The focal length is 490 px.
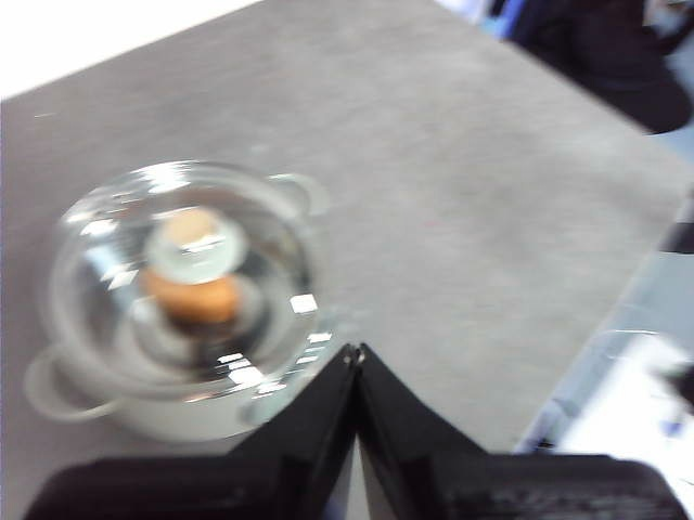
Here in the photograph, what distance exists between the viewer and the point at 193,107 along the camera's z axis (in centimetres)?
72.9

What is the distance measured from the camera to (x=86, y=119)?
26.93 inches

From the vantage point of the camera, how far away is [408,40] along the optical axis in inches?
35.67

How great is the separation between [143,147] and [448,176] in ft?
1.41

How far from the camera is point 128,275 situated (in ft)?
1.62

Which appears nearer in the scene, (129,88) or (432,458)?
(432,458)

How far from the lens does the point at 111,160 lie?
0.65 metres

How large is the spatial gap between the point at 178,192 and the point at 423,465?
1.570ft

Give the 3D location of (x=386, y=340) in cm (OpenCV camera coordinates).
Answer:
(3.7, 9.3, 57.3)

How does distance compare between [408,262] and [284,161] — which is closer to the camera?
[408,262]

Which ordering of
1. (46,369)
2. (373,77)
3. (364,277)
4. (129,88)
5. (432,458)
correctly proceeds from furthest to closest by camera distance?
(373,77) > (129,88) > (364,277) > (46,369) > (432,458)

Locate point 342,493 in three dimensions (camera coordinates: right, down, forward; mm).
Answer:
(-3, 50, 106)

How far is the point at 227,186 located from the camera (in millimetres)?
503

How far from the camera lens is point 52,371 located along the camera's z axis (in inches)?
15.46

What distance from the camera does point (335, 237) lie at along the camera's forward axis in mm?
641

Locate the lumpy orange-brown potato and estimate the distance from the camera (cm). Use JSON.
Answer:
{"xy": [194, 299], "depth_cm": 46.6}

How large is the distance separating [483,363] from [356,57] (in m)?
0.57

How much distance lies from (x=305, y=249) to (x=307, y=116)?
0.35 m
